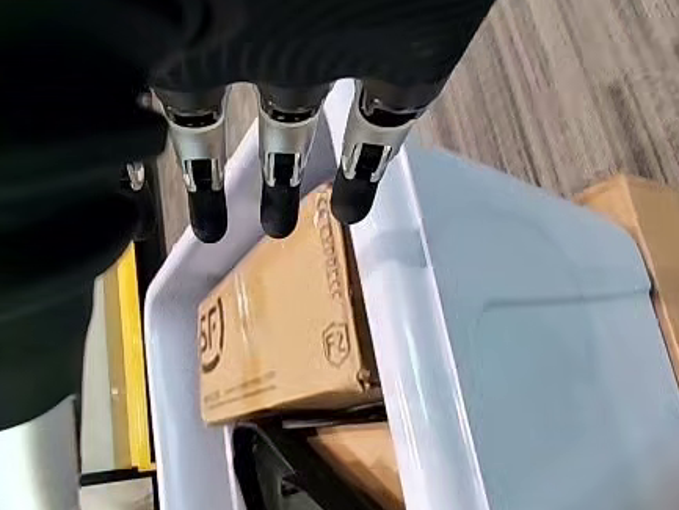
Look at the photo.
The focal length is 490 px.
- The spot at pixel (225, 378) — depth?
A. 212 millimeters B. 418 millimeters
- B
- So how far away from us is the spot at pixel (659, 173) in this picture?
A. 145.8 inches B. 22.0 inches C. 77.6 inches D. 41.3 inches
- B
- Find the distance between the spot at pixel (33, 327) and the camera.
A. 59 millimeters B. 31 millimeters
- A
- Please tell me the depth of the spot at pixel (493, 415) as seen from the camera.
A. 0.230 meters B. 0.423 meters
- A
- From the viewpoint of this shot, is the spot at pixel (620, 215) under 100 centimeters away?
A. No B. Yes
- B
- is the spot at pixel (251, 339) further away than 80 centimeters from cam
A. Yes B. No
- B
